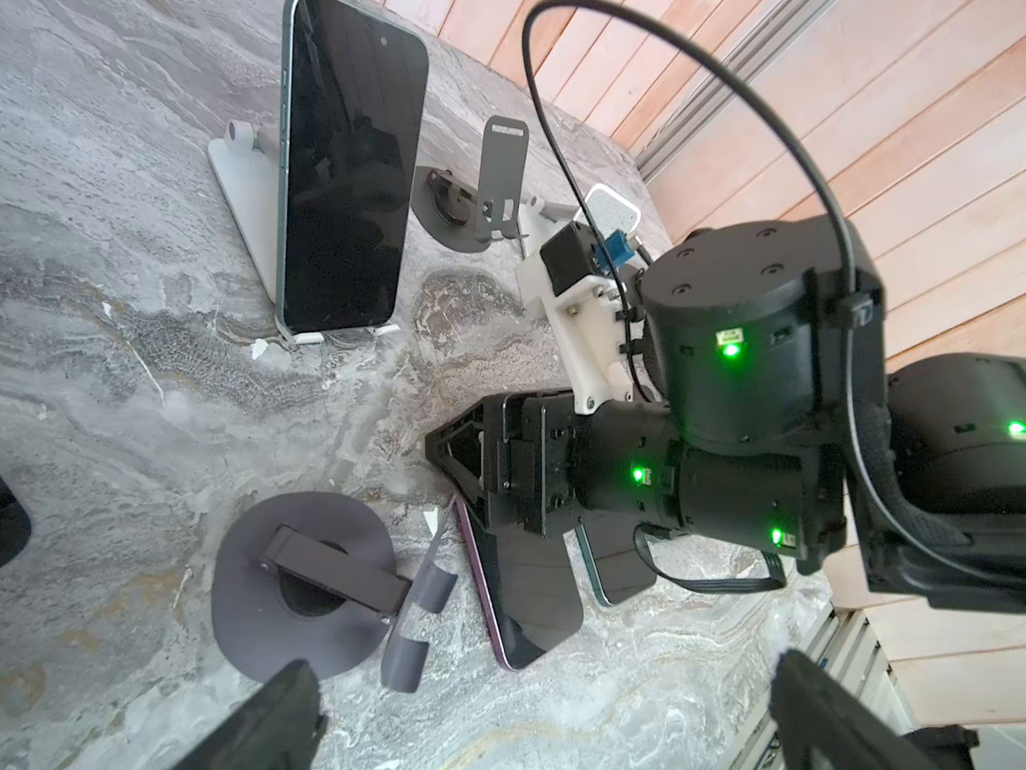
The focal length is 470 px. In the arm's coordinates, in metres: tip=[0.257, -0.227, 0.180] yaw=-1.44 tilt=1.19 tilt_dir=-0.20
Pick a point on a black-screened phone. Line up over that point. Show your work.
Black-screened phone: pixel (354, 91)
Where the gripper would land: (292, 731)
Offset right in the picture ≈ -0.069 m (measured parallel to the ground, though from here the point appears right of the landing spot)
Offset up in the picture ≈ 0.234 m
Picture right, in the arm's axes = (cos(yaw), sin(yaw)) = (cos(-1.44), sin(-1.44)) = (0.130, -0.991)
Picture up, in the arm's axes = (-sin(yaw), cos(yaw)) = (0.991, 0.130)
Move = offset right * picture right + offset up * picture up = -0.069 * (0.130, -0.991) + 0.234 * (0.991, 0.130) = (0.223, 0.099) m
Target = tip + move = (0.257, -0.227) + (0.223, 0.099) = (0.480, -0.128) m
Length of the move = sqrt(0.223^2 + 0.099^2) = 0.244 m
Lined up before moving (within 0.02 m)? 0.244 >= 0.02, so no
